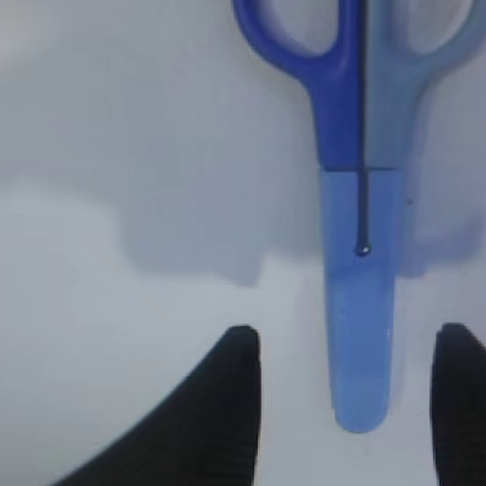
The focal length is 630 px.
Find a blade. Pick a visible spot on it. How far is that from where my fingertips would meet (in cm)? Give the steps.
Where the fingertips would meet: at (348, 369), depth ~ 12.0 cm
Blade: at (359, 281), depth ~ 14.7 cm
Ahead = object depth - fingertip depth = 14.7 - 12.0 = 2.7 cm
Right of the fingertips ~ 0.3 cm
Down from the fingertips ~ -1.3 cm
Straight-line distance = sqrt(ahead**2 + right**2 + down**2) = sqrt(2.7**2 + 0.3**2 + (-1.3)**2) = 3.0 cm
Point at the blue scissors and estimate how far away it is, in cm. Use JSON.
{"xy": [368, 81], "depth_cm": 13.6}
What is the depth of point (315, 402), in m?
0.164
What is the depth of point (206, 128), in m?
0.144
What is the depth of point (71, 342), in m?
0.157
